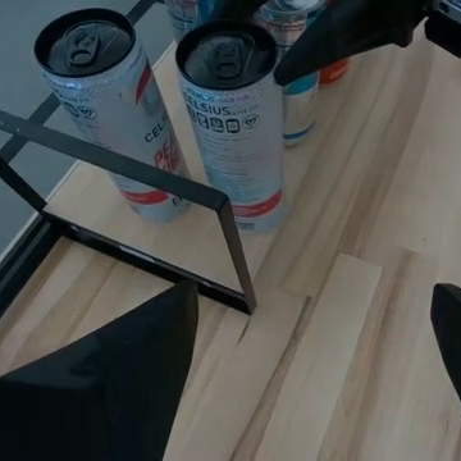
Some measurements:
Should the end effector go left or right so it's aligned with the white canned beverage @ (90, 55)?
From what I can see, left.
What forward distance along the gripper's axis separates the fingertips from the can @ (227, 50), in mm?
Roughly 147 mm.
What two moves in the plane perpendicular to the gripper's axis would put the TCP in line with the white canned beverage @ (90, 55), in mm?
Shift 116 mm left and 70 mm up.
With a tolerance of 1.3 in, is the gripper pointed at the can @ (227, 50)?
No.
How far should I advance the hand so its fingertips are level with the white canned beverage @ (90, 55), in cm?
14.1 cm forward.
